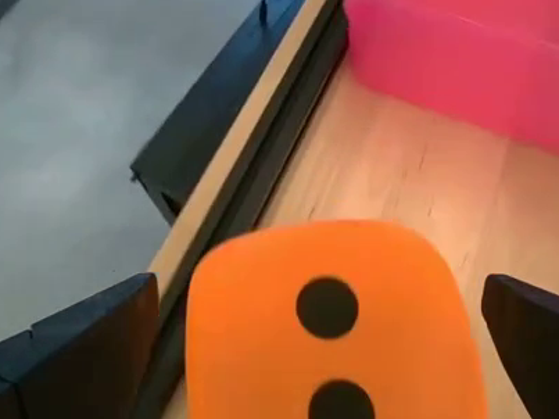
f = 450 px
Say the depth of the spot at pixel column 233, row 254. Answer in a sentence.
Its depth is about 5.5 inches.
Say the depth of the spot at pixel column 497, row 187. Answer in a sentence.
Its depth is about 8.9 inches.
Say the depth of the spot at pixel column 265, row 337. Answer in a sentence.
Its depth is about 5.1 inches.
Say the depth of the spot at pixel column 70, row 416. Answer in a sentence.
Its depth is about 2.8 inches.
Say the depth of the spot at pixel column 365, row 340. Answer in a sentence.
Its depth is about 4.9 inches.
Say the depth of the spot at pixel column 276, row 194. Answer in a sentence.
Its depth is about 8.9 inches.
